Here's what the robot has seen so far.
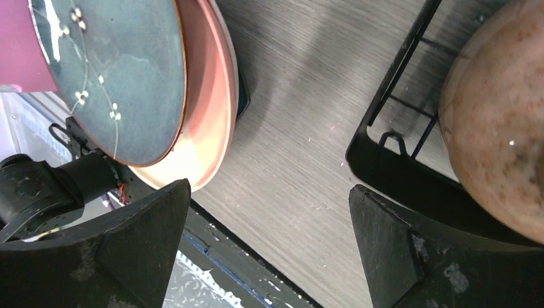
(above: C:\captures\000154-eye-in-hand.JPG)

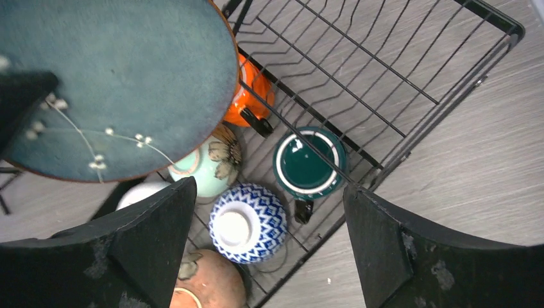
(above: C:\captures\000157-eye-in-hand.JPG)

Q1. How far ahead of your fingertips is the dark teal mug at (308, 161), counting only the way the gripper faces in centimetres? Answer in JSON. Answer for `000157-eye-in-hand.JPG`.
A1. {"estimate_cm": 10.5}

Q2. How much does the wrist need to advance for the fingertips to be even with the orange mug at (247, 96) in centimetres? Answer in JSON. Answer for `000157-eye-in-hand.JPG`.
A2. {"estimate_cm": 18.8}

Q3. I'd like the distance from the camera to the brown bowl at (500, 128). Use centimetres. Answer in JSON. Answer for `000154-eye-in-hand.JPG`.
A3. {"estimate_cm": 10.5}

